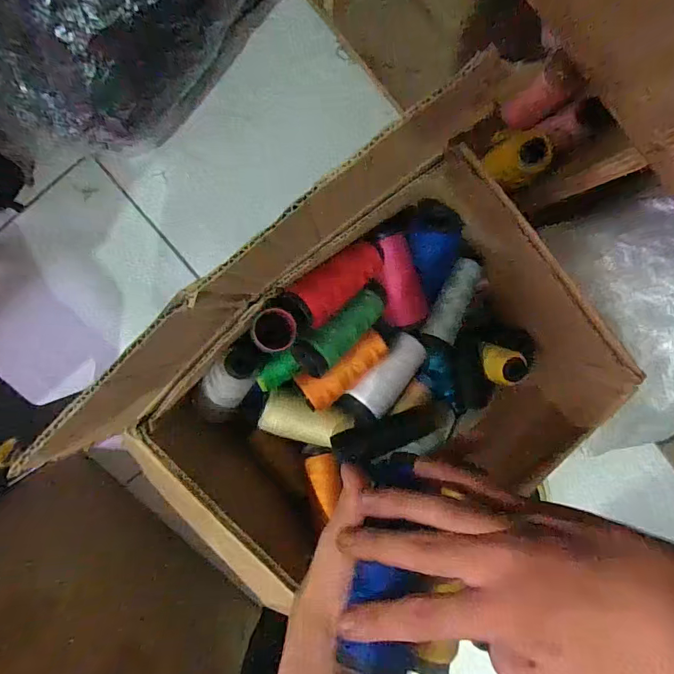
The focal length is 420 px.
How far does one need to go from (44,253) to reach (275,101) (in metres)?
0.411

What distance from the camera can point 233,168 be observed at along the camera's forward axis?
618 millimetres

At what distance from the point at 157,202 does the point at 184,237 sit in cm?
5.9

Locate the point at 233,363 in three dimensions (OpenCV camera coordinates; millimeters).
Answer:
(-104, 27, 427)

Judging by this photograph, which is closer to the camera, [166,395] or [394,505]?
[394,505]

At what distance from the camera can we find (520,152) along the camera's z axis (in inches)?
18.93

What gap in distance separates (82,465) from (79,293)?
0.298 meters

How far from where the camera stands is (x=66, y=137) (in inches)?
20.53

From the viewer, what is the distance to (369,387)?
0.473 metres

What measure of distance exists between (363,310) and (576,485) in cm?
50.2

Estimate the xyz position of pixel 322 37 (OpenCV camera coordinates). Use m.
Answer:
(-0.019, -0.401, 0.559)

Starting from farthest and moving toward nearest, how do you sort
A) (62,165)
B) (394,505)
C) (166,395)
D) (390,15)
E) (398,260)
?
(62,165)
(390,15)
(398,260)
(166,395)
(394,505)

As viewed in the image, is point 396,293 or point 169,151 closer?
point 396,293

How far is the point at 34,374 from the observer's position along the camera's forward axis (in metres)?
0.584

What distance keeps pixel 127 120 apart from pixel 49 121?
0.286ft

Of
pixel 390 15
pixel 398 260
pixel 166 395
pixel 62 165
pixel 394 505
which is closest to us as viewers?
pixel 394 505

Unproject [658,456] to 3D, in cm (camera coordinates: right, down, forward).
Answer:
(50.2, 18.6, 65.5)

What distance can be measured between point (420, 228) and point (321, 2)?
1.111 feet

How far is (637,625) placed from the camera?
17.6cm

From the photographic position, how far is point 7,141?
575mm

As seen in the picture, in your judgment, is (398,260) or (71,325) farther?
(71,325)

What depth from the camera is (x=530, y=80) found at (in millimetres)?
449

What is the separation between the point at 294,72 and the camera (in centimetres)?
57.6
